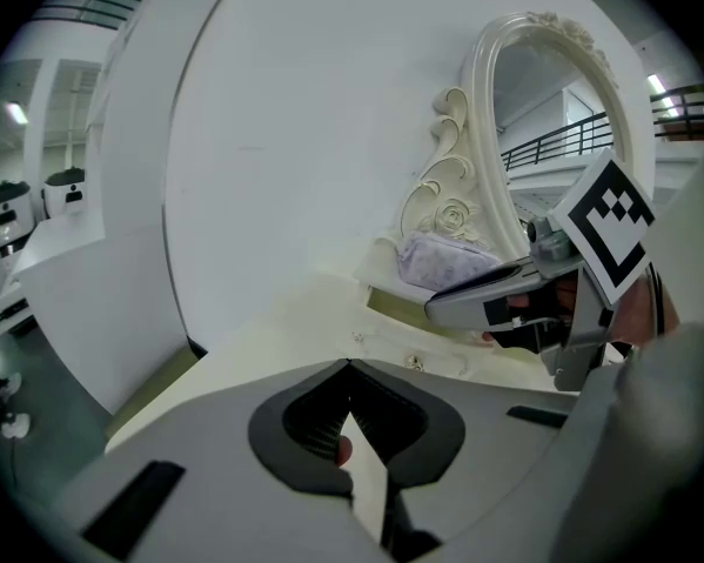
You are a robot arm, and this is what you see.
> What depth does the camera see pixel [205, 274] at? No need to be exact. Tell me briefly.
52 cm, roughly.
> Figure out the depth difference between pixel [468, 203] and the closer pixel [309, 359]
No need to be exact. Tell me briefly.
About 6 cm further away.
> Pixel [255, 188] is less than 10 cm from camera, true?
No.
> Say the depth of pixel [187, 332]. No need to be exact. Tell me briefly.
75 cm from the camera.
> Pixel [187, 332] is how far from pixel [205, 274]? No need to be exact. Tell me briefly.
Somewhere around 54 cm.
